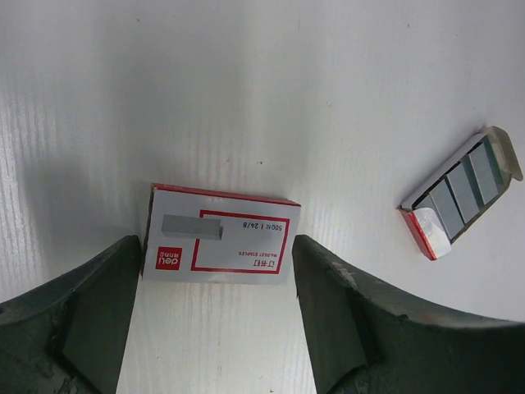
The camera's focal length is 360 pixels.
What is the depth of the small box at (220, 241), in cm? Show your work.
Physical size: about 4.0 cm
Endpoints: (216, 282), (227, 192)
Size in pixels = sqrt((227 - 216)^2 + (282 - 192)^2) = 91 px
Distance from the camera = focal length * physical size / size in pixels = 360 * 4.0 / 91 = 15.8 cm
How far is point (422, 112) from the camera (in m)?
0.190
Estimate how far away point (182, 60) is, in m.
0.144
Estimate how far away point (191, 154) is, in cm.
15.2
